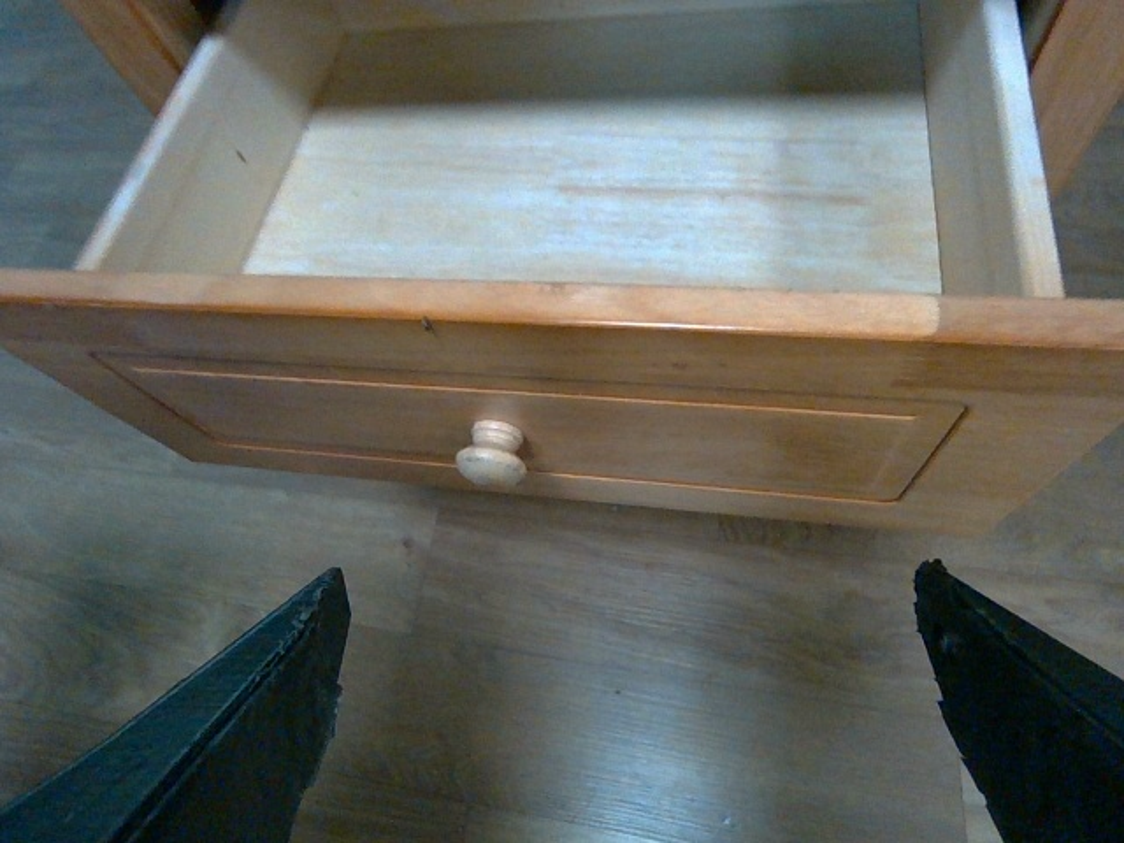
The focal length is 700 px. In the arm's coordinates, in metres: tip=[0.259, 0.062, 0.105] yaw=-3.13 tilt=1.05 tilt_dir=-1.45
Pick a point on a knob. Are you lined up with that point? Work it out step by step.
Knob: at (489, 464)
Where the gripper would land if it went straight down: (692, 779)
Offset right in the image ≈ -0.054 m
Offset up in the image ≈ 0.077 m
Image right, in the arm's axes = (cos(yaw), sin(yaw)) = (cos(-3.13), sin(-3.13)) = (-1.000, -0.012)
Image up, in the arm's axes = (-sin(yaw), cos(yaw)) = (0.012, -1.000)
Move = offset right × image right + offset up × image up = -0.054 × (-1.000, -0.012) + 0.077 × (0.012, -1.000) = (0.055, -0.076) m
Goal = tip + move = (0.259, 0.062) + (0.055, -0.076) = (0.314, -0.014) m
Length of the move = √(0.055² + (-0.076)²) = 0.094 m
Lined up (within 0.02 m)? 0.094 ≥ 0.02, so no
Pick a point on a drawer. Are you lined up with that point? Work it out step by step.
Drawer: at (724, 246)
Where the gripper would land if it went straight down: (692, 779)
Offset right in the image ≈ 0.037 m
Offset up in the image ≈ 0.197 m
Image right, in the arm's axes = (cos(yaw), sin(yaw)) = (cos(-3.13), sin(-3.13)) = (-1.000, -0.012)
Image up, in the arm's axes = (-sin(yaw), cos(yaw)) = (0.012, -1.000)
Move = offset right × image right + offset up × image up = 0.037 × (-1.000, -0.012) + 0.197 × (0.012, -1.000) = (-0.035, -0.197) m
Goal = tip + move = (0.259, 0.062) + (-0.035, -0.197) = (0.224, -0.135) m
Length of the move = √((-0.035)² + (-0.197)²) = 0.200 m
Lined up (within 0.02 m)? 0.200 ≥ 0.02, so no
